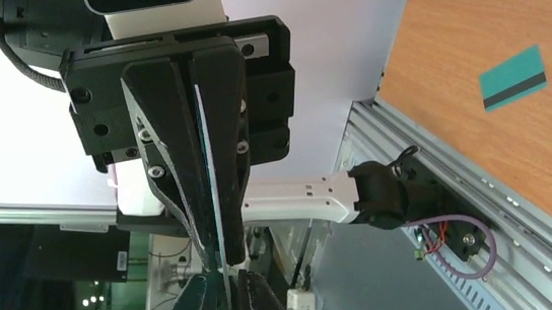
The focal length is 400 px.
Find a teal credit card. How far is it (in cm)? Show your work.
Pixel: (519, 76)
Opposite edges: (482, 91), (543, 64)
Apparent size = √((543 - 482)² + (91 - 64)²) = 67 px
Physical size ≈ 7.9 cm
Depth = focal length × physical size / apparent size = 400 × 7.9 / 67 = 47.2 cm
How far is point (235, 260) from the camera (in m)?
0.118
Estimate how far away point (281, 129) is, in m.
0.197
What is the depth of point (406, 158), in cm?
66.2
